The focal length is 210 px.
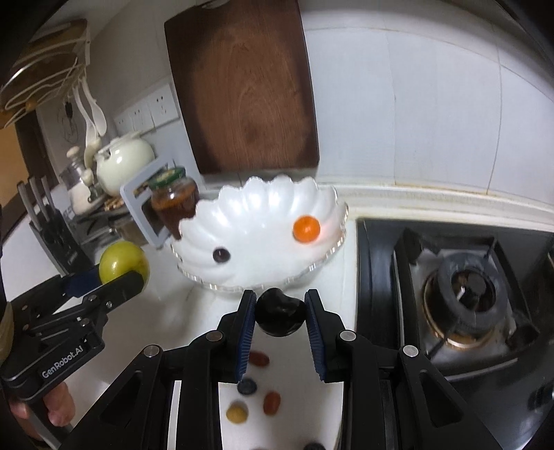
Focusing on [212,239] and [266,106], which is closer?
[266,106]

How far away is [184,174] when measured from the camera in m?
0.37

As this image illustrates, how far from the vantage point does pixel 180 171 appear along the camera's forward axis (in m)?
0.36

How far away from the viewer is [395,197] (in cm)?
38.8

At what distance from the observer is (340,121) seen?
1.094ft

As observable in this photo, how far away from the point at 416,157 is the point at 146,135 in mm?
634

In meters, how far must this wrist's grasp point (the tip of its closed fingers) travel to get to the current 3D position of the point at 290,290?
0.17

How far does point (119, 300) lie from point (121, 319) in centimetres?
27.7

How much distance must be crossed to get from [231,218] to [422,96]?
1.451ft

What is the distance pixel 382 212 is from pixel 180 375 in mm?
421

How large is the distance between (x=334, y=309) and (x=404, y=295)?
0.299 feet

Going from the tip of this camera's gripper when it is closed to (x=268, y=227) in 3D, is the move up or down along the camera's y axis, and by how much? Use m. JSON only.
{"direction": "up", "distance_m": 0.055}

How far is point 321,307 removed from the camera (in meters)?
0.10

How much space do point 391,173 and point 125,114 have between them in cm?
67.2

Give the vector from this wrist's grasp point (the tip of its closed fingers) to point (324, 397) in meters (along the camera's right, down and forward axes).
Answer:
(0.046, 0.132, 0.047)

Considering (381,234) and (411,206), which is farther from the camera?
(411,206)

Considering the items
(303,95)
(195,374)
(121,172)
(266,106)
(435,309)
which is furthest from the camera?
(121,172)

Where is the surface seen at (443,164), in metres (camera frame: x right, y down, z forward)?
(0.328, -0.148, 0.317)

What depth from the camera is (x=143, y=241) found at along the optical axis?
44.9 centimetres

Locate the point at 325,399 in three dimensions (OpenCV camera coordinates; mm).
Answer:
(48, 170, 174)

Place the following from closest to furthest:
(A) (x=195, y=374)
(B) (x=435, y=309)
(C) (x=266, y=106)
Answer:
(A) (x=195, y=374) < (B) (x=435, y=309) < (C) (x=266, y=106)

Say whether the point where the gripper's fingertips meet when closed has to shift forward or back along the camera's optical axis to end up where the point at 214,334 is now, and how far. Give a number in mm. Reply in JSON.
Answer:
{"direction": "back", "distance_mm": 53}

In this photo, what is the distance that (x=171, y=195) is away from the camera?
356 millimetres

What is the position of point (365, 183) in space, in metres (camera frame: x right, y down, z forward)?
(0.175, -0.111, 0.403)

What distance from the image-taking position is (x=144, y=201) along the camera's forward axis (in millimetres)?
373

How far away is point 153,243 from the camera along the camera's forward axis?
0.40m

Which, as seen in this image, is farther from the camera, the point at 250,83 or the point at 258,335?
the point at 250,83
